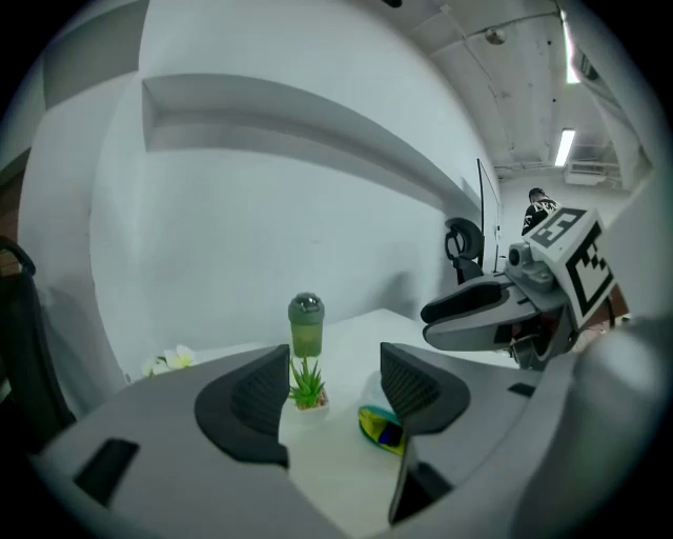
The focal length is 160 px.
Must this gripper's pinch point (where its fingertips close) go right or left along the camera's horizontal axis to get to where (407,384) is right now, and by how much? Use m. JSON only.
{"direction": "right", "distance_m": 0.026}

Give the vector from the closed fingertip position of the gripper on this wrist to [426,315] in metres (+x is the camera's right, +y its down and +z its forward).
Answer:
(0.100, 0.003, 0.059)

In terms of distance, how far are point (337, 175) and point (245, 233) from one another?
1.321 ft

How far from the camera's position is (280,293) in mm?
523

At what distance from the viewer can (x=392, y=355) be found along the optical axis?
75 millimetres

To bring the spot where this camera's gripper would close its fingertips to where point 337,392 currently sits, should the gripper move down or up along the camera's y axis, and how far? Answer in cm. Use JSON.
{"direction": "down", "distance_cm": 18.7}

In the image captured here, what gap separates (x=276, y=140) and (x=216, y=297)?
546 mm

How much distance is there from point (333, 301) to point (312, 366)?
12.84 inches

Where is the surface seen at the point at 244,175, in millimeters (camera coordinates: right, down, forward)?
(-280, -285, 410)

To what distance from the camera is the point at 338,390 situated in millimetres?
266

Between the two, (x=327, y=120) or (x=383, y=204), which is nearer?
(x=327, y=120)

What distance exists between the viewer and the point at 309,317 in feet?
1.093

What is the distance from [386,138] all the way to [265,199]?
537 millimetres

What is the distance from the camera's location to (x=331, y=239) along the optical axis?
60.0 cm

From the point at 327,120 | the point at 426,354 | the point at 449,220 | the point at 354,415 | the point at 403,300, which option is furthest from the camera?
the point at 403,300

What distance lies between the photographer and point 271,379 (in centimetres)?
7.0

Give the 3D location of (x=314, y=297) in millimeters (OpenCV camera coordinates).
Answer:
(-48, 70, 366)

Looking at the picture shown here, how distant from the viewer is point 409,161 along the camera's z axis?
0.689m

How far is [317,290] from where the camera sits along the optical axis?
0.594 meters

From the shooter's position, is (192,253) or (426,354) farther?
(192,253)

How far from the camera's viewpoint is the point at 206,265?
39.3cm

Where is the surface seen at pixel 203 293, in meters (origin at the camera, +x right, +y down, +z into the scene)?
(-0.396, 0.077, 0.394)

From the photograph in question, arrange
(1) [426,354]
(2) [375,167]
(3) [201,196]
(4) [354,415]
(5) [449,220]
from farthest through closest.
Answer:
(2) [375,167]
(5) [449,220]
(3) [201,196]
(4) [354,415]
(1) [426,354]

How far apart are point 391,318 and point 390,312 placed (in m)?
0.059

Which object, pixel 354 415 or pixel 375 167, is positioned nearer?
pixel 354 415

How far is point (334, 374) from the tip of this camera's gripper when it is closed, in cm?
26.8

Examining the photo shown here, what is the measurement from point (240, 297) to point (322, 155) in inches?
22.90
